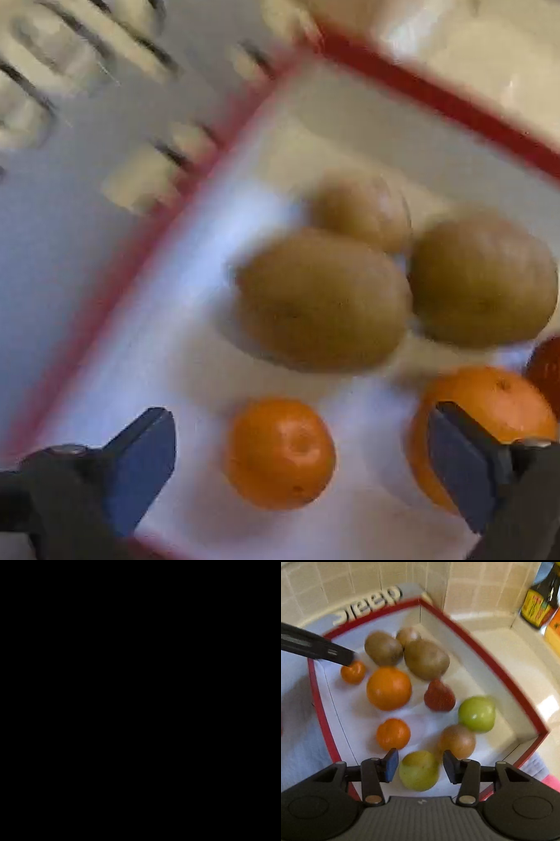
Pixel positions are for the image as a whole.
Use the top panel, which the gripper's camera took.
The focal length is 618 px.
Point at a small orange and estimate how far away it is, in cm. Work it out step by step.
Location: (280, 452)
Opposite edges: (280, 396), (280, 511)
Size in the image = 511 - 396 = 115 px
True size ~ 3.8 cm
Depth = focal length * true size / size in the image = 618 * 3.8 / 115 = 20.4 cm
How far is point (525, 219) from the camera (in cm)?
29.6
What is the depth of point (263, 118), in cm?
25.3
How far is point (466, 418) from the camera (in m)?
0.126
